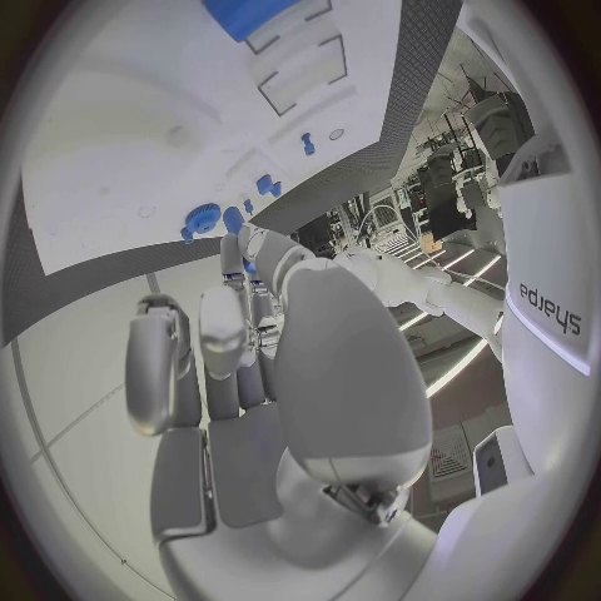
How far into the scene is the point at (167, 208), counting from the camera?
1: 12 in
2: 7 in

2

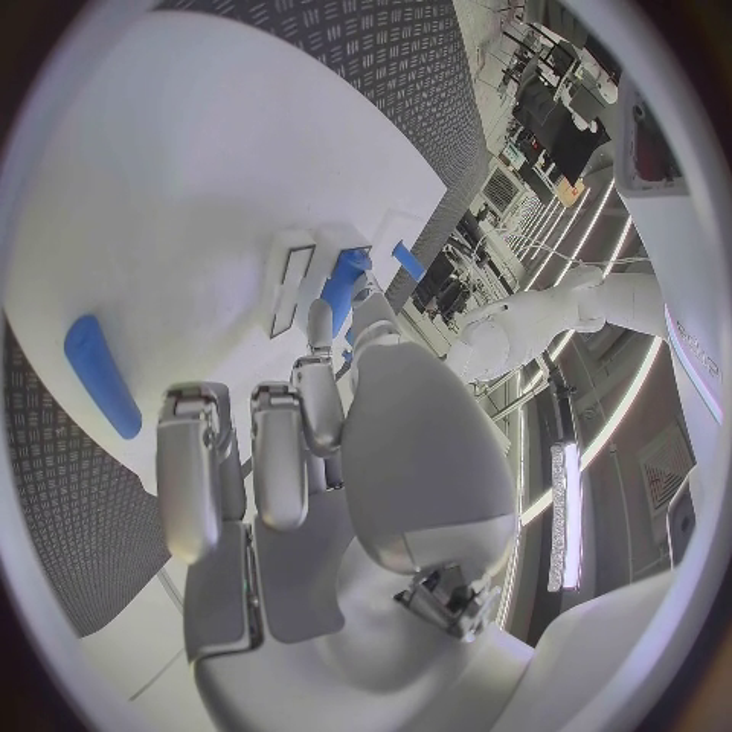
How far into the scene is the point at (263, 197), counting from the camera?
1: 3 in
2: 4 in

1

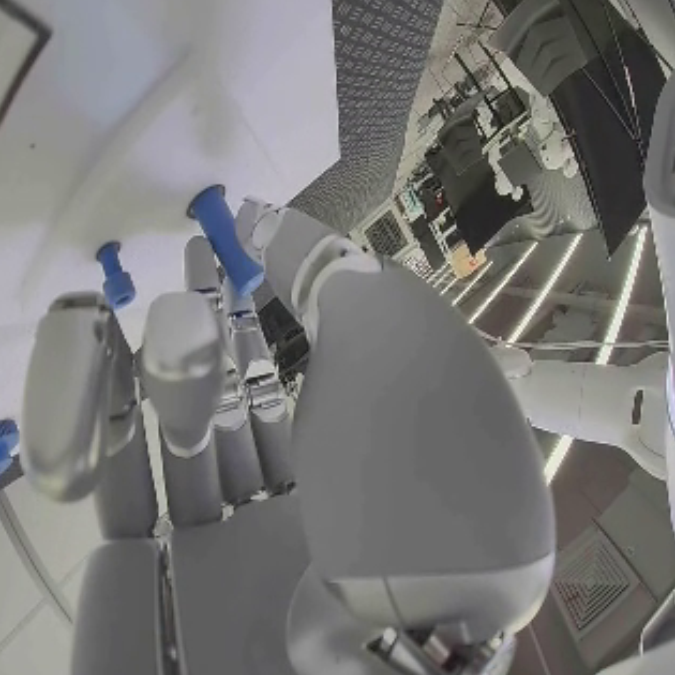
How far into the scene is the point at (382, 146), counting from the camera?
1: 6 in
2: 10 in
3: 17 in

2

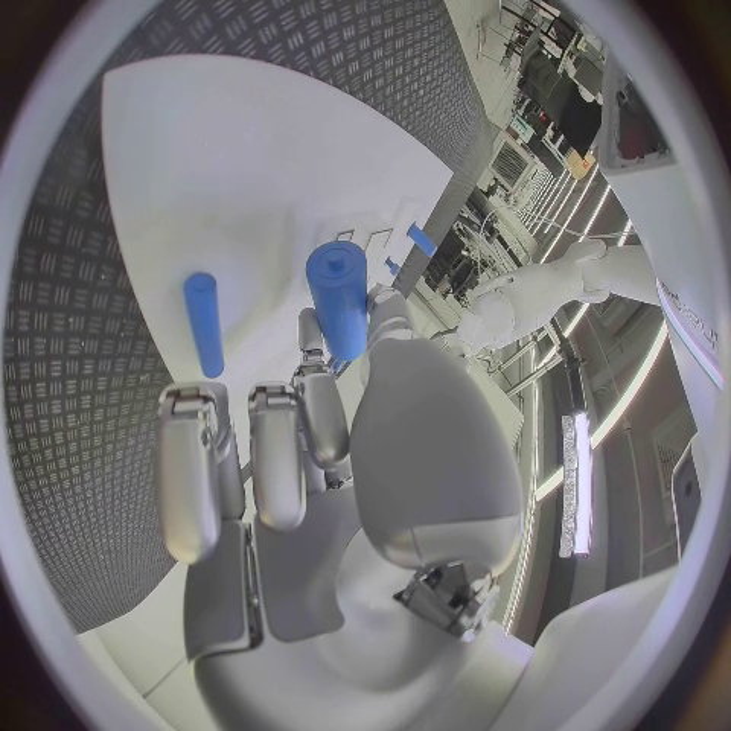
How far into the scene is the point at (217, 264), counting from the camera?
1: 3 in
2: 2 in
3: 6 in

1

